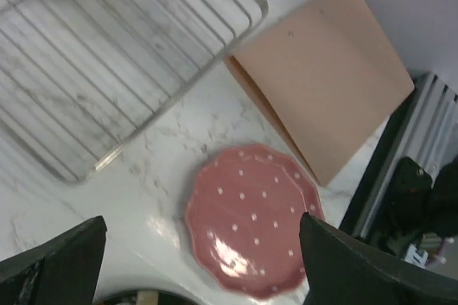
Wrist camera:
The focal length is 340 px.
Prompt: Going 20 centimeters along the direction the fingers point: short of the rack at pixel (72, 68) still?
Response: yes

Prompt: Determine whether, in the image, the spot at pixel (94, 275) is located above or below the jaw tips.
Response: below

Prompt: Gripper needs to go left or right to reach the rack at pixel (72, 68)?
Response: left

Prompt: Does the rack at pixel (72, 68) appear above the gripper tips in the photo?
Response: yes

